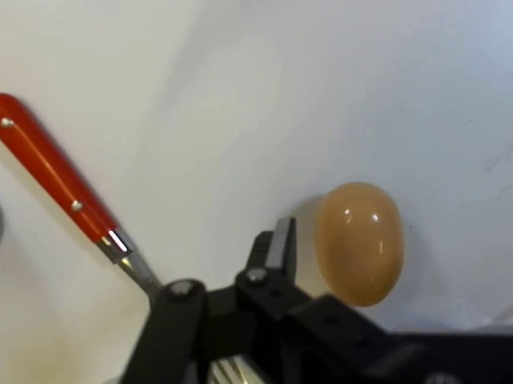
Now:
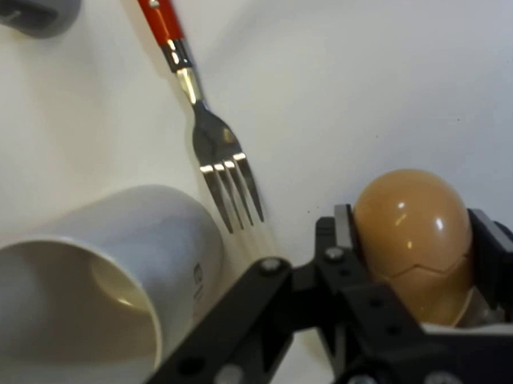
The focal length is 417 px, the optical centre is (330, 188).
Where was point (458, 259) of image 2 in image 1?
moved
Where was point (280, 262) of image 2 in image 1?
on the gripper
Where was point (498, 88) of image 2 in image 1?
[438, 189]
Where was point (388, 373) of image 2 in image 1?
on the gripper
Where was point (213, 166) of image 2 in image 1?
hidden
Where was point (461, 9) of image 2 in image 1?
[381, 127]
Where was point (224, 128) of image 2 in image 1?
hidden
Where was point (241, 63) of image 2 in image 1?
[181, 233]
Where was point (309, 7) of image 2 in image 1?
[233, 164]
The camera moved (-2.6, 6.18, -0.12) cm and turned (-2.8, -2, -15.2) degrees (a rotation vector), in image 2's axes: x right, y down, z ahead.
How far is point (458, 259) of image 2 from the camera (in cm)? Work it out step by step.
Match in image 1: it moved, so can't triangulate
Estimated depth ≈ 14.4 cm
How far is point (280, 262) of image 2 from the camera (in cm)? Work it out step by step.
Match in image 1: it moves with the camera, so can't triangulate
Estimated depth ≈ 11.9 cm
